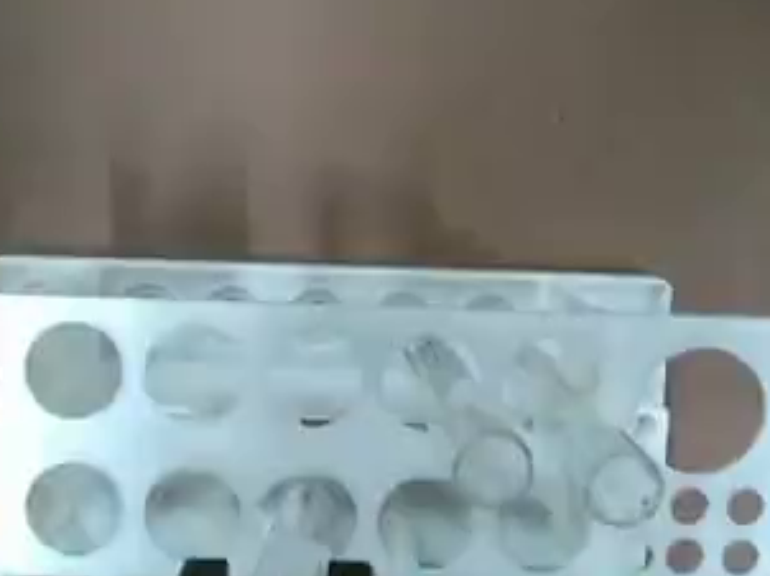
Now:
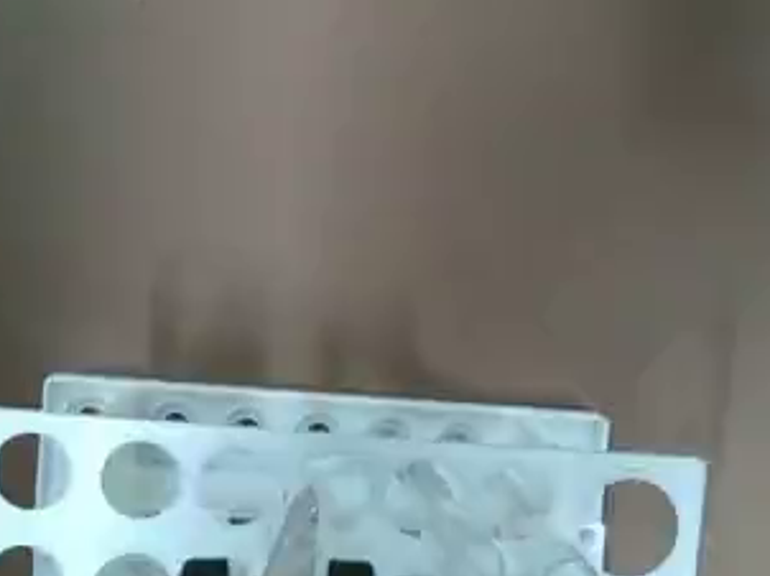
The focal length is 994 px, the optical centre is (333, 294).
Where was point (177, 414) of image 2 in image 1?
[146, 294]
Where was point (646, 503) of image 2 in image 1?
[721, 377]
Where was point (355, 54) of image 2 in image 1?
out of view
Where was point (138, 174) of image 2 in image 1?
[84, 9]
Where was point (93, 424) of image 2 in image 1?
[15, 303]
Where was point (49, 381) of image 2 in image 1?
out of view
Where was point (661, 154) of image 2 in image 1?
out of view
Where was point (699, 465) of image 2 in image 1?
out of view
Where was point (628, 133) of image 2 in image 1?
out of view
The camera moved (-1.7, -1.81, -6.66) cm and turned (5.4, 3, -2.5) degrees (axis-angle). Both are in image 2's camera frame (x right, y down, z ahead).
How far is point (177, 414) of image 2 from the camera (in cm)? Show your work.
In image 1: (146, 294)
Lens distortion: small
Without the rotation = (146, 294) rotated by (-5.4, -3, 2.5) degrees = (89, 379)
Disparity in x = 89 − 177 = -88 px
Pixels from centre = 89 − 333 = -244 px
Depth = (focal length × move right − pixels from centre × move ahead) / disparity = (994 × (-1.7) − (-244) × (-6.66)) / (-88) = (-1689.8 − 1625.04) / (-88) = -3314.84 / (-88) = 37.7 cm
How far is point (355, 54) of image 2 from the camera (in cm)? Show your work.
In image 1: out of view, so can't triangulate
Estimated depth ≈ 38.8 cm
